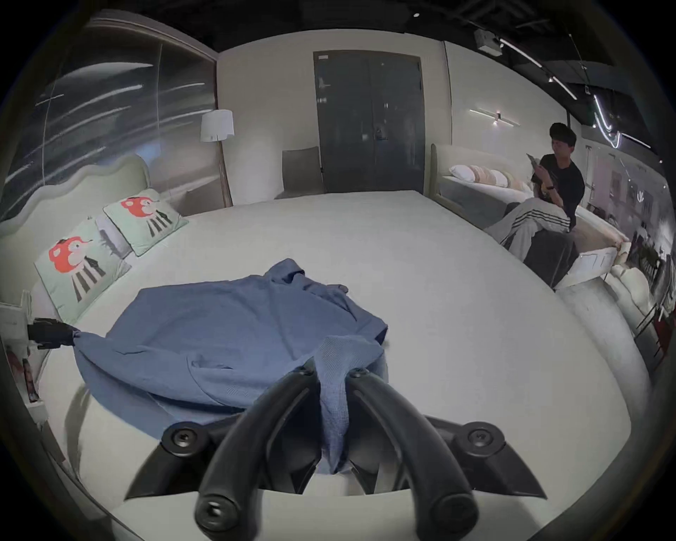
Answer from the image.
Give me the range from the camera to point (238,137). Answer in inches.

about 81.6 in

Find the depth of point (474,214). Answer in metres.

about 1.693 m

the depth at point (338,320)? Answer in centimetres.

about 27.3 cm

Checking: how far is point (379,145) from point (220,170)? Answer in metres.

about 2.174 m

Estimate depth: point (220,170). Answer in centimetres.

about 217.8 cm

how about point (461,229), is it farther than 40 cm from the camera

yes

